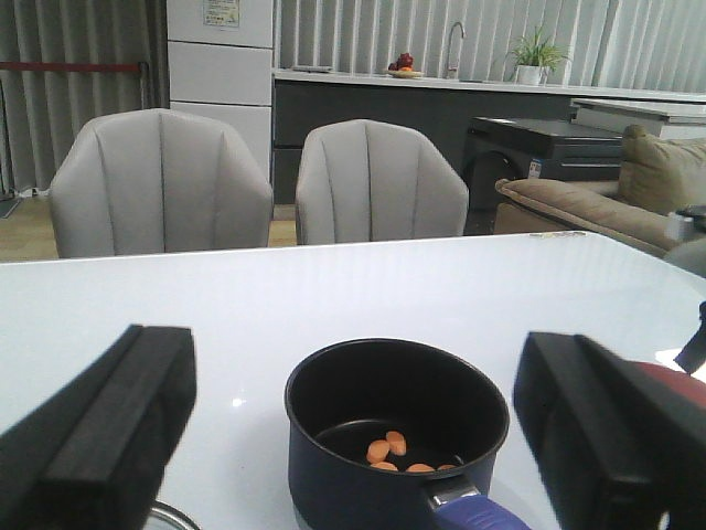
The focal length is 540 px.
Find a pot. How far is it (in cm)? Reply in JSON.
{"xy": [361, 389], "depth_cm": 52.1}
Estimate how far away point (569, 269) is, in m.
0.997
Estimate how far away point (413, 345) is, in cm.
50.6
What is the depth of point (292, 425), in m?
0.394
